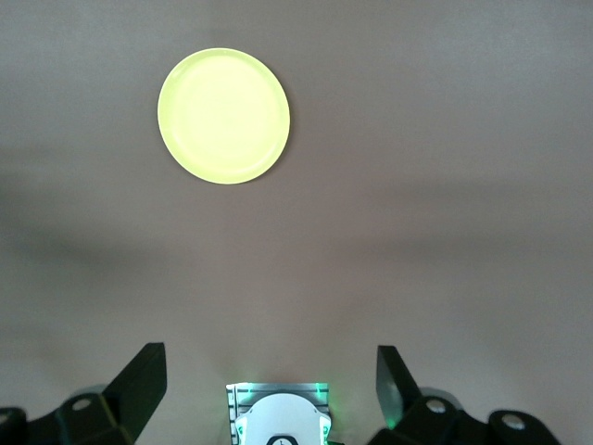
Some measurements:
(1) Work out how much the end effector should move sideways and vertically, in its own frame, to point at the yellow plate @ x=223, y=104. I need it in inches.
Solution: 3.6 in left and 7.4 in up.
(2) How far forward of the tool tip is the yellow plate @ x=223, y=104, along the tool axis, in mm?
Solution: 369 mm.
